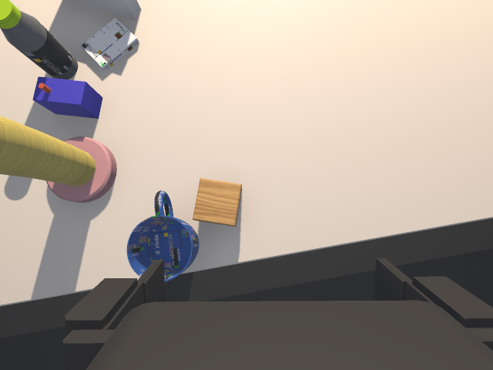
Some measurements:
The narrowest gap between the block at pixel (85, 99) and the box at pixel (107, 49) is 4.1 cm.
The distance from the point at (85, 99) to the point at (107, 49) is 9.5 cm.
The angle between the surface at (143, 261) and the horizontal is 87°.
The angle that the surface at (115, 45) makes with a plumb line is 90°.
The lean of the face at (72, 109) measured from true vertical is 0°.
